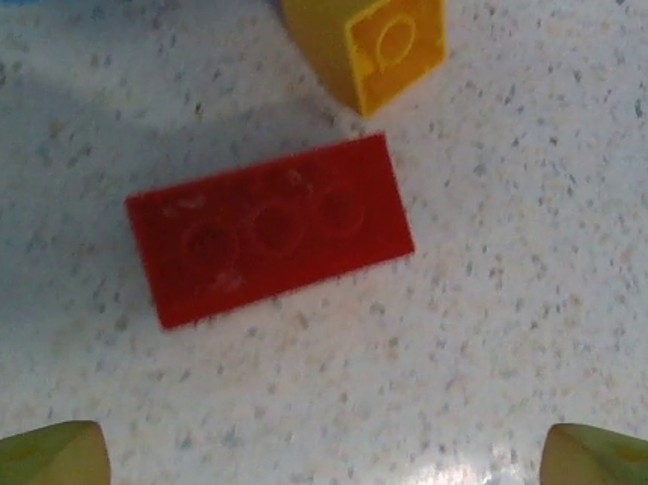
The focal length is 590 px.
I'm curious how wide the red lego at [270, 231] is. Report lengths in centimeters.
3 cm
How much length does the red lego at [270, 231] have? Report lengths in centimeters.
6 cm
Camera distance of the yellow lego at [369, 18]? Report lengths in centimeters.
15 cm
